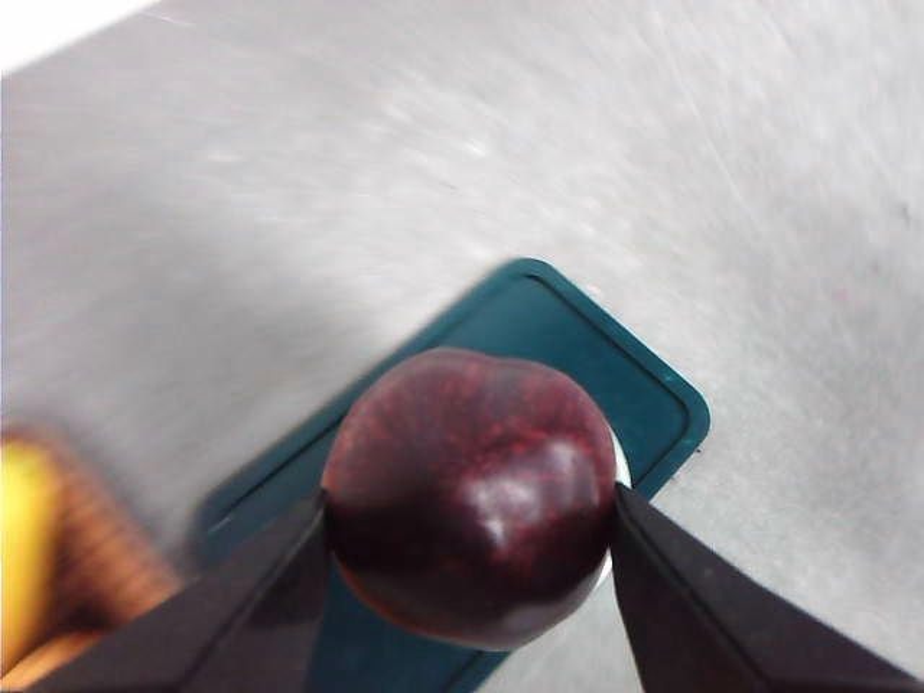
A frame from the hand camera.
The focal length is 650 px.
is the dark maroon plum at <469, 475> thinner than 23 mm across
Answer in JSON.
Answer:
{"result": false}
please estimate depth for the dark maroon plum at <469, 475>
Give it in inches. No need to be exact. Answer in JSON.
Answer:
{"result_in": 4}
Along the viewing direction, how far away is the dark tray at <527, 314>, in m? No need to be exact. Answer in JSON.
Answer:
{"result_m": 0.41}
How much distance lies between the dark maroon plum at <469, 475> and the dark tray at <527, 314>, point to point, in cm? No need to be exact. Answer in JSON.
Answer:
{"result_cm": 31}
